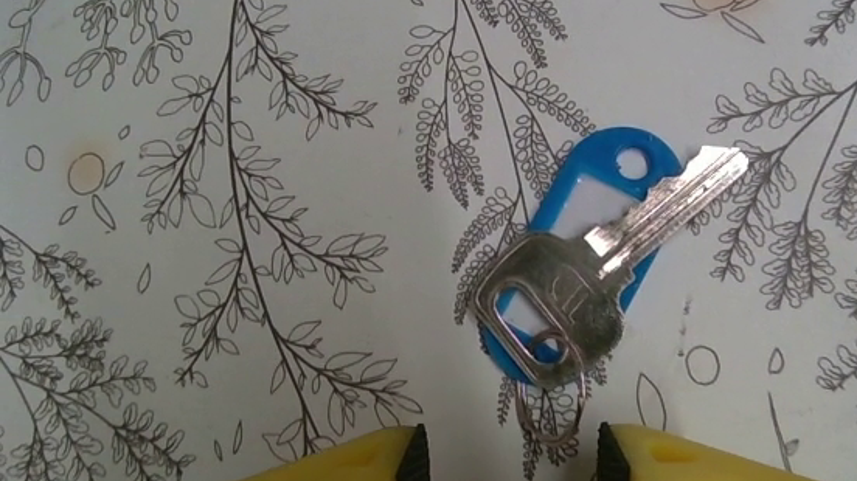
Operator: Is the blue plastic tag @ <610, 143> located at the right of the gripper, in this picture? (yes/no)
Robot: Yes
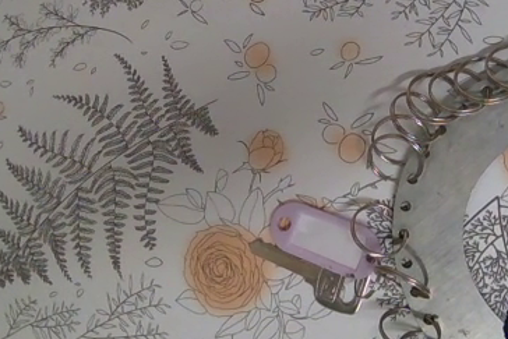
Operator: Is the pale lilac tag @ <327, 242> located at the right of the gripper, in this picture? (yes/no)
Robot: Yes
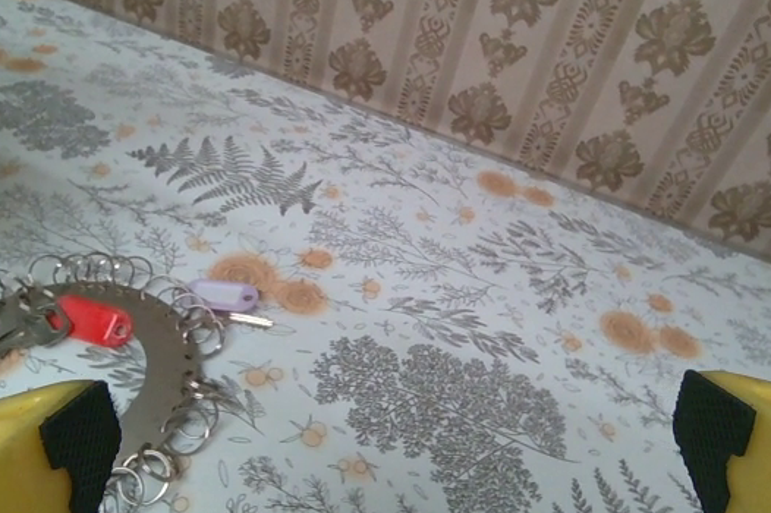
Operator: Is the pale lilac tag @ <222, 295> located at the right of the gripper, in this picture? (yes/no)
Robot: No
